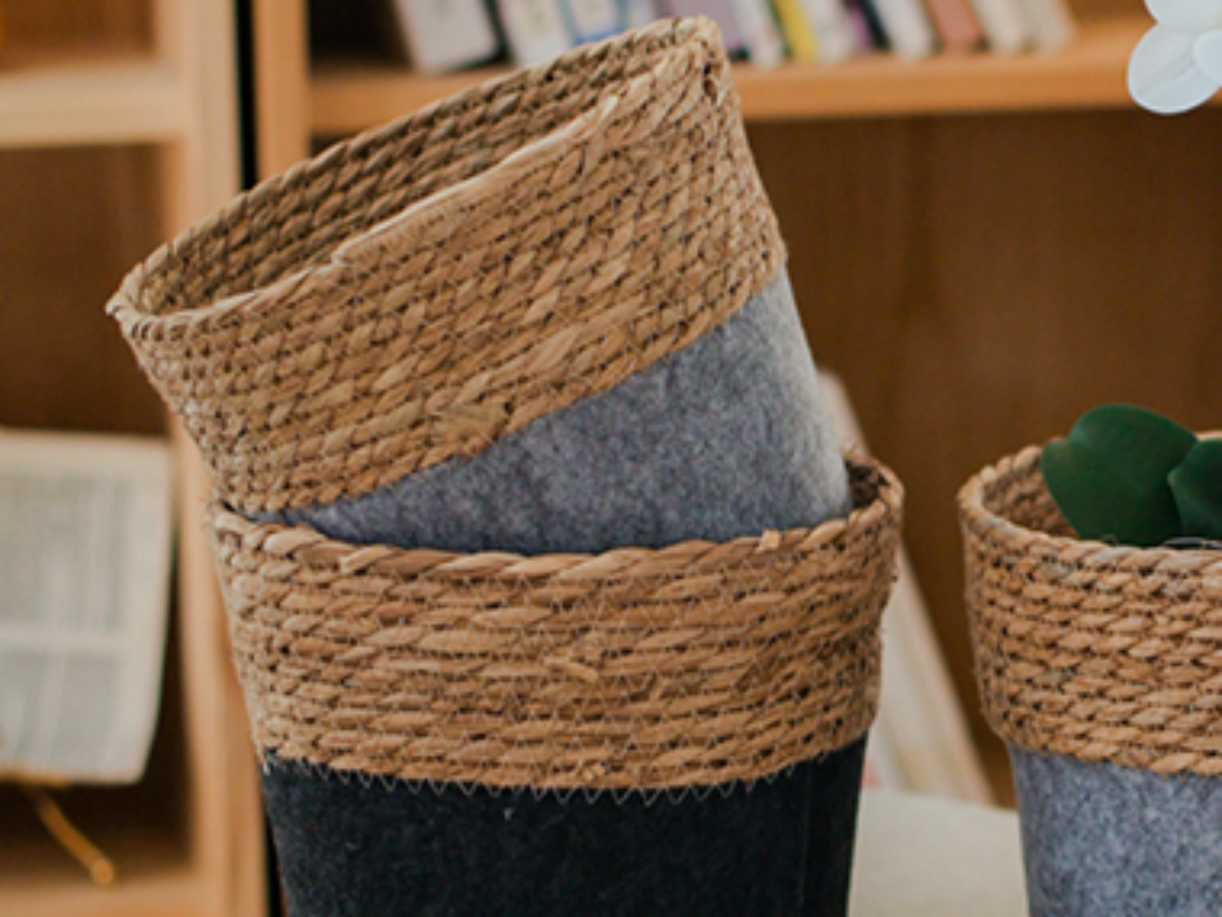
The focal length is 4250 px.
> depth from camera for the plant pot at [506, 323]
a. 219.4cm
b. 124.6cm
b
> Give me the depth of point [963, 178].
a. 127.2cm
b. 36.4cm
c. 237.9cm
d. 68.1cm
c
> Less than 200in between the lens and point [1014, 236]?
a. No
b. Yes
b
